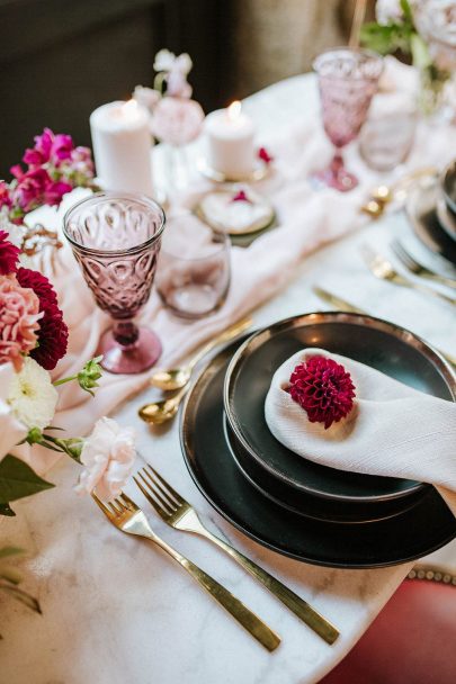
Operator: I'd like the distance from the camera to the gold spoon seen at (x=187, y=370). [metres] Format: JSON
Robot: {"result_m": 0.910}
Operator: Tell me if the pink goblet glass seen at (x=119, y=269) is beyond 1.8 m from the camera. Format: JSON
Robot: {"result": false}
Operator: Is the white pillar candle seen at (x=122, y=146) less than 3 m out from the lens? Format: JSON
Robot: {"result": true}
